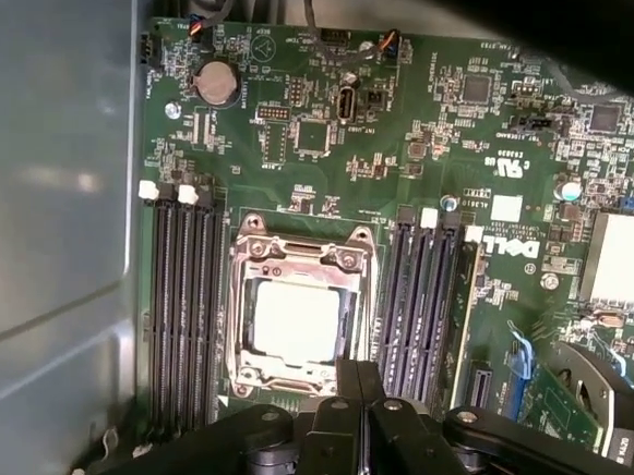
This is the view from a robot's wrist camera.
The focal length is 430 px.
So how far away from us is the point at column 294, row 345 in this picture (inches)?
The depth is 8.7 inches.
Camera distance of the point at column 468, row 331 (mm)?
Maybe 215 millimeters.
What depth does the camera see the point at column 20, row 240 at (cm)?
Roughly 15.7 centimeters from the viewpoint.
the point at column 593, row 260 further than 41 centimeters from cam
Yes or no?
No.
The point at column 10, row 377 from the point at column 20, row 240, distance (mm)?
Roughly 52 millimeters in a straight line.
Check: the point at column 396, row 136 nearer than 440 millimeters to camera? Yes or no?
Yes.
